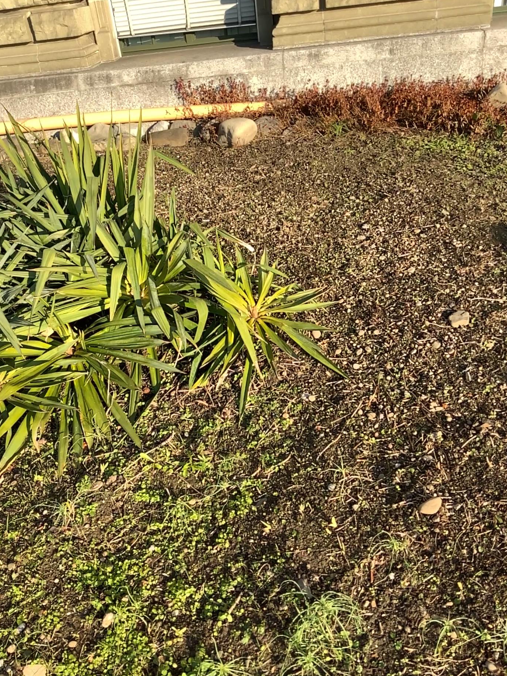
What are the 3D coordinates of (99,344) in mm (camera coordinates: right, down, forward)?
(-559, 22, 2126)

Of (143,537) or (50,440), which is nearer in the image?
(143,537)

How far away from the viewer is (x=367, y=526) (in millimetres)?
1564

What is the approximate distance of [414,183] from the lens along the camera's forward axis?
3705 mm

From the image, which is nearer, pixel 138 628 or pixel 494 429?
pixel 138 628

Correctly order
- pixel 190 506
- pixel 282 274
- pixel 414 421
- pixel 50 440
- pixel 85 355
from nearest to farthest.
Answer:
pixel 190 506, pixel 414 421, pixel 50 440, pixel 85 355, pixel 282 274

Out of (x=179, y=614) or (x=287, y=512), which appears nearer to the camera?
(x=179, y=614)

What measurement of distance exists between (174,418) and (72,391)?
1.35ft

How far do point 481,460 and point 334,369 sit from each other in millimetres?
634

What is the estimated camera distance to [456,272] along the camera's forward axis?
267 cm

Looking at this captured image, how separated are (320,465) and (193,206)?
232 cm

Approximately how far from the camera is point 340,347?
2254 millimetres

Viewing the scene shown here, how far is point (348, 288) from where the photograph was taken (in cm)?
264

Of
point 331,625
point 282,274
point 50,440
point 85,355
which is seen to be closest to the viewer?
point 331,625

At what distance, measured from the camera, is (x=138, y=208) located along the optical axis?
2.28 m

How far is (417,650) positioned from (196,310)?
1.34 m

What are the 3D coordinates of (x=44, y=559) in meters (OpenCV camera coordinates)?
(-0.58, 0.61, 1.63)

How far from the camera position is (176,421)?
201 cm

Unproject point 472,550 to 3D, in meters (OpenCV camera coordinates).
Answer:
(0.54, 0.53, 1.45)

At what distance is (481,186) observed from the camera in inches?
143

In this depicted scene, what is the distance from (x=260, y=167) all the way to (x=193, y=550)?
10.6 ft

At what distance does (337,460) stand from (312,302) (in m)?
0.77

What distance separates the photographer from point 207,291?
2.28 m
